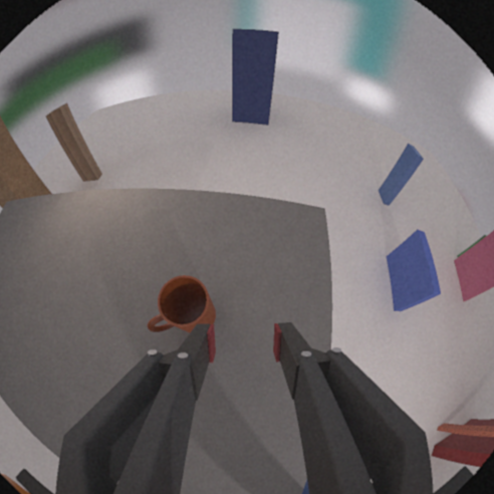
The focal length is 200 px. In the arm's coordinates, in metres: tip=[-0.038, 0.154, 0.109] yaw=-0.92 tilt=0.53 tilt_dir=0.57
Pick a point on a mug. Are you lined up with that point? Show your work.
Mug: pixel (183, 305)
Spot straight below the gripper: (238, 346)
Offset right in the image: about -0.097 m
Offset up in the image: about 0.068 m
Image right, in the arm's axes = (cos(yaw), sin(yaw)) = (cos(-0.92), sin(-0.92)) = (0.606, -0.796)
Image up, in the arm's axes = (-sin(yaw), cos(yaw)) = (0.796, 0.606)
Move = offset right * image right + offset up * image up = -0.097 * (0.606, -0.796) + 0.068 * (0.796, 0.606) = (-0.005, 0.118) m
Goal = tip + move = (-0.038, 0.154) + (-0.005, 0.118) = (-0.043, 0.272) m
Length of the move = sqrt((-0.005)^2 + 0.118^2) = 0.118 m
Lined up (within 0.02 m)? 0.118 >= 0.02, so no
